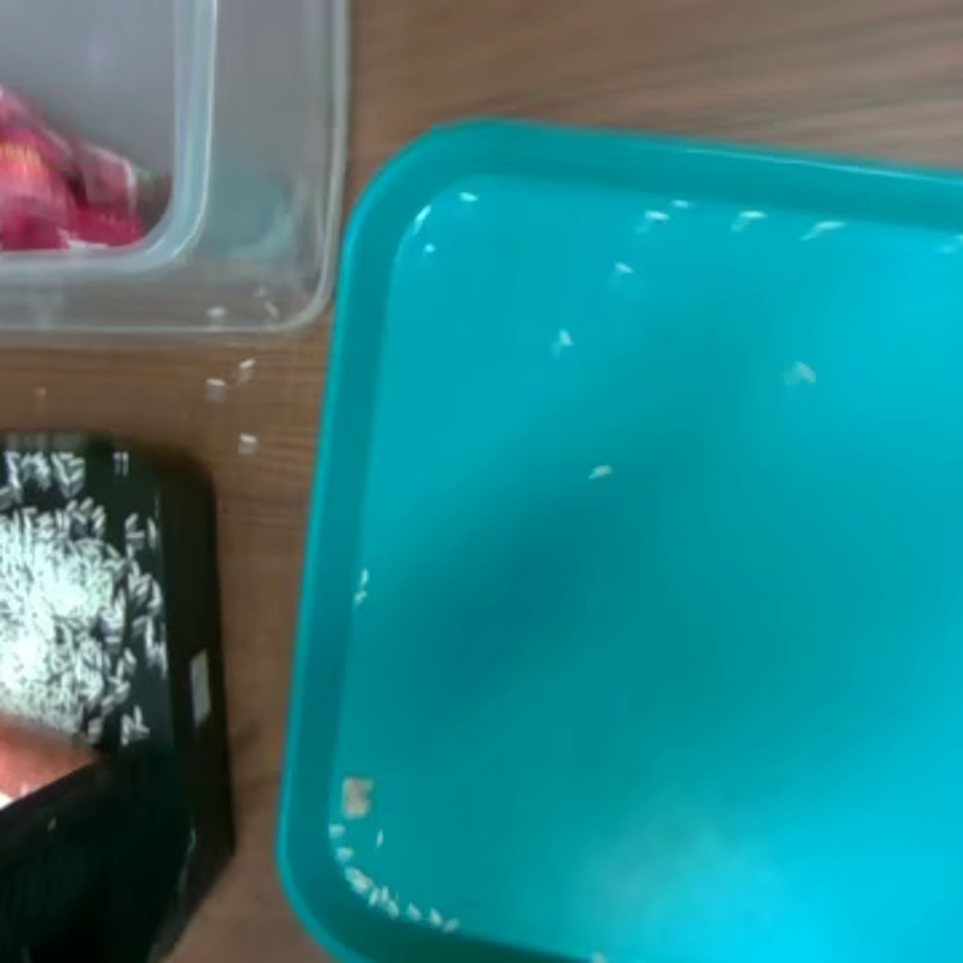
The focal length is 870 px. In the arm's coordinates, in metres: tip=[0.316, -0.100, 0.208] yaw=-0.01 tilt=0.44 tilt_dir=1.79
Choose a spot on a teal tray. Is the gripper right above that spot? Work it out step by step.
Teal tray: at (878, 480)
Spot straight below the gripper: (664, 566)
Error right in the image ≈ 0.070 m
Error up in the image ≈ 0.031 m
Image right, in the arm's axes = (cos(yaw), sin(yaw)) = (cos(-0.01), sin(-0.01)) = (1.000, -0.010)
Image up, in the arm's axes = (-sin(yaw), cos(yaw)) = (0.010, 1.000)
Move = error right · image right + error up · image up = 0.070 · (1.000, -0.010) + 0.031 · (0.010, 1.000) = (0.070, 0.030) m
New position = tip + move = (0.316, -0.100) + (0.070, 0.030) = (0.386, -0.070) m
Length of the move = √(0.070² + 0.030²) = 0.076 m
Lined up (within 0.02 m)? 0.076 ≥ 0.02, so no
